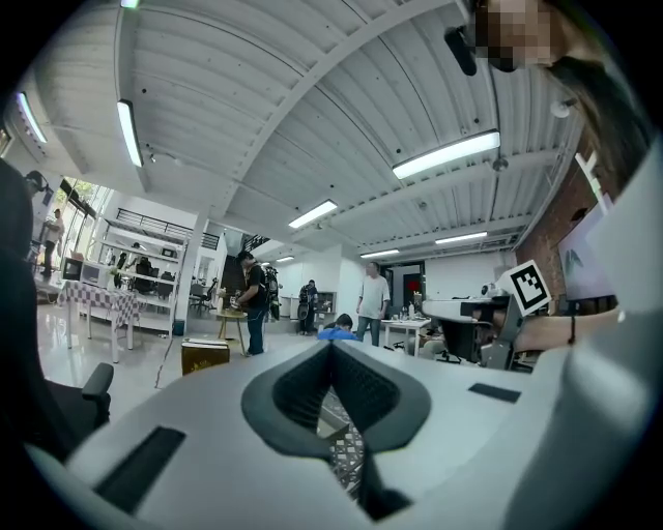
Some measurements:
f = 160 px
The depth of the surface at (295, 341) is 3.39 meters.
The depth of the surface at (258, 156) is 1.83 meters.
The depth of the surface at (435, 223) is 3.15 meters.
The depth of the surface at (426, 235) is 3.73 meters.
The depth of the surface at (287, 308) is 5.19 meters.
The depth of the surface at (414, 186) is 2.13 meters.
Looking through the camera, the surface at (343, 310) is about 4.32 meters away.
